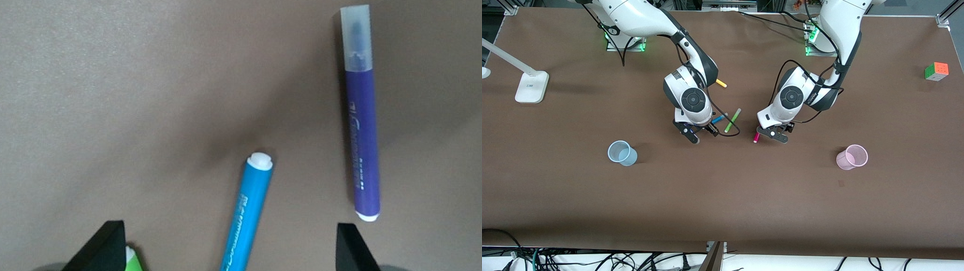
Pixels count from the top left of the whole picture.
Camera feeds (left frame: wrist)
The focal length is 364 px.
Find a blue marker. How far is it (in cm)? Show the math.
Location: (242, 238)
Edges: (227, 235), (253, 241)
Size in the image = √((253 - 227)² + (241 - 235)²) = 27 px
Actual size ≈ 1.6 cm
Depth = focal length · actual size / size in the image = 364 · 1.6 / 27 = 21.6 cm
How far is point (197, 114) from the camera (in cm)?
21.0
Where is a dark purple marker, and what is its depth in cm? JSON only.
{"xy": [360, 122], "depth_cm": 20.8}
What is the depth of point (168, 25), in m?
0.196
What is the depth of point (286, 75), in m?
0.209
